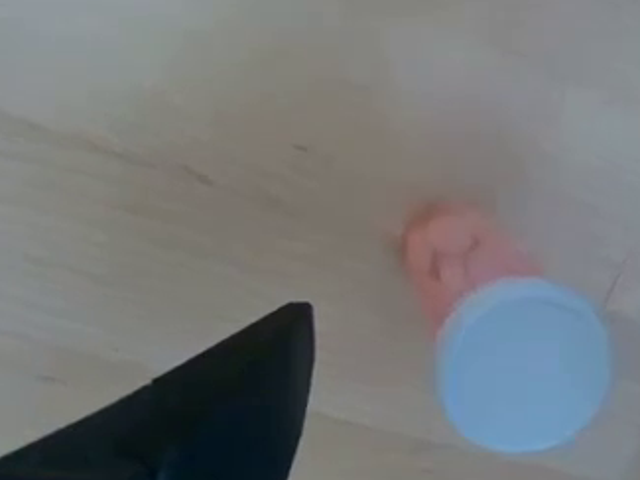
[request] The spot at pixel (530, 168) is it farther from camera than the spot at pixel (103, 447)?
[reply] yes
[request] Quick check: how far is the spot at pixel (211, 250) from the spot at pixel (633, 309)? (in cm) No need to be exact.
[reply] 10
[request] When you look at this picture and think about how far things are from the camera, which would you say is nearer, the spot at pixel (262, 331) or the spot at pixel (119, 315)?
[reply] spot at pixel (262, 331)
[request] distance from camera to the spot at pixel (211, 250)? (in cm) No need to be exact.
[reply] 15
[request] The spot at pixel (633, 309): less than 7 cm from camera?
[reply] no
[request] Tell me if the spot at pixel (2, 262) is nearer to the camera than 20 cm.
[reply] yes
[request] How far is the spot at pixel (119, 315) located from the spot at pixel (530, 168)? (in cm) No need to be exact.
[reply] 10
